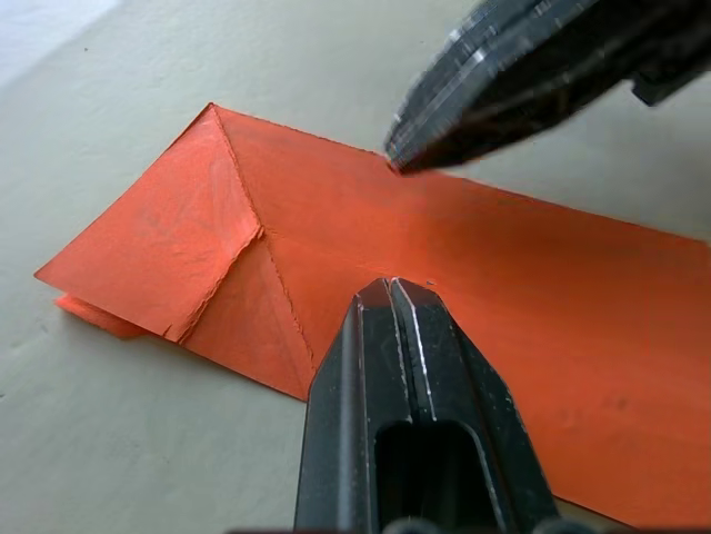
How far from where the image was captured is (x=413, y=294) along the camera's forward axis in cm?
8.0

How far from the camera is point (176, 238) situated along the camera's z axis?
0.351 feet

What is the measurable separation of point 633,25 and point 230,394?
0.348 feet

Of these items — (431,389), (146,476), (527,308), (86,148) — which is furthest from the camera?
(86,148)

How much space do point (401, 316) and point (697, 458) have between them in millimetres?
68

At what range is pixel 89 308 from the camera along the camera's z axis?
9.7 centimetres

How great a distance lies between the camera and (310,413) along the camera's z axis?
0.212 feet

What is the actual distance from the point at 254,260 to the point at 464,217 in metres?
0.06

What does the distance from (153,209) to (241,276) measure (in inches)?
1.26

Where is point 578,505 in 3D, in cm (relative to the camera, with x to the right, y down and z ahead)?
(4.3, 4.6, 8.3)

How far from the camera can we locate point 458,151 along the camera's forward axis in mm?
104

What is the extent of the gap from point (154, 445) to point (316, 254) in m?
0.05

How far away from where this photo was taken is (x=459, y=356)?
66 mm

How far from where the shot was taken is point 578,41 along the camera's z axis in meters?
0.09

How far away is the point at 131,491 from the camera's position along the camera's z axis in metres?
0.08

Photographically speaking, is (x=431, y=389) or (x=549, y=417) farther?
(x=549, y=417)

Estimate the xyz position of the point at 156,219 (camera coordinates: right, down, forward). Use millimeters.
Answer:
(-50, -12, 110)

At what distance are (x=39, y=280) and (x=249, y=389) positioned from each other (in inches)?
2.20

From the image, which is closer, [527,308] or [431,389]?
[431,389]

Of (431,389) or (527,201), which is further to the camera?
(527,201)

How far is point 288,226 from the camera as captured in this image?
0.368 ft

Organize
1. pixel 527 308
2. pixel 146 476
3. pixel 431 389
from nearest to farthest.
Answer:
pixel 431 389 → pixel 146 476 → pixel 527 308

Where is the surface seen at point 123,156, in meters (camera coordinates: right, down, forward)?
(-0.066, -0.031, 0.124)
